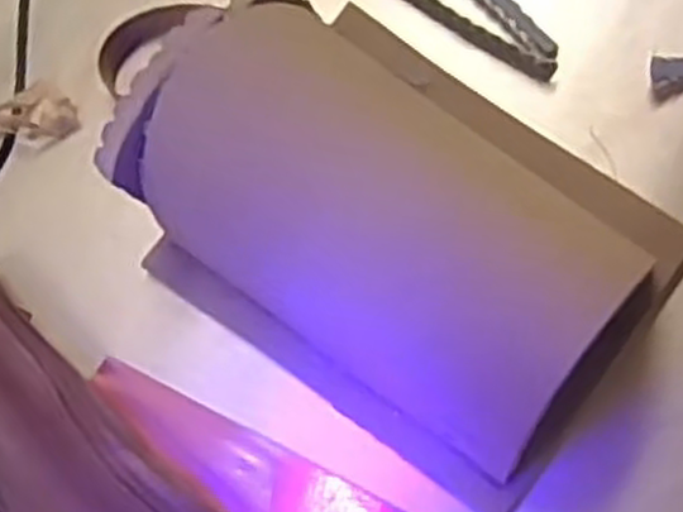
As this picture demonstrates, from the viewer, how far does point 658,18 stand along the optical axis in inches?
18.43

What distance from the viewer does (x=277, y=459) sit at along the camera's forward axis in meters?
0.45

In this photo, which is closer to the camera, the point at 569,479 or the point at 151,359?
the point at 569,479

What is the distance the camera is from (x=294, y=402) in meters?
0.46

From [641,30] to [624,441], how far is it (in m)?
0.20

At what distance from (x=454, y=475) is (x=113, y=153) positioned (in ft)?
0.66

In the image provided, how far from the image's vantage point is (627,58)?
470mm

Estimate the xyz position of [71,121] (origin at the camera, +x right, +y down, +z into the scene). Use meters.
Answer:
(-0.133, -0.066, 0.507)

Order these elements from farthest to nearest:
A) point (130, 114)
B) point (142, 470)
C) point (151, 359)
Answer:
point (151, 359)
point (142, 470)
point (130, 114)

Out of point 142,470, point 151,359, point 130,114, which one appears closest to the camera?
point 130,114

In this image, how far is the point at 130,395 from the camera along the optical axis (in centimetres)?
47.3

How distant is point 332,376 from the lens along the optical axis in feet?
1.47

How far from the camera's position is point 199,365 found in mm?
472

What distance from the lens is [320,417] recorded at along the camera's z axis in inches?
17.95

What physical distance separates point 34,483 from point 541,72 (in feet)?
0.97

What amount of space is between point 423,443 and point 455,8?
8.67 inches

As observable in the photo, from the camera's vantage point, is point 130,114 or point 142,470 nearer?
point 130,114

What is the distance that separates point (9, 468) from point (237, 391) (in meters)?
0.10

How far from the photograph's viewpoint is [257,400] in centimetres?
46.3

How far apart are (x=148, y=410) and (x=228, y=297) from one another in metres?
0.07

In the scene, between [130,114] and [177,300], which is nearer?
[130,114]

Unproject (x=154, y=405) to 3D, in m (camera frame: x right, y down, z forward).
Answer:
(-0.088, 0.071, 0.470)

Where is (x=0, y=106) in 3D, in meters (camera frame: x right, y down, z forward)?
(-0.169, -0.074, 0.512)
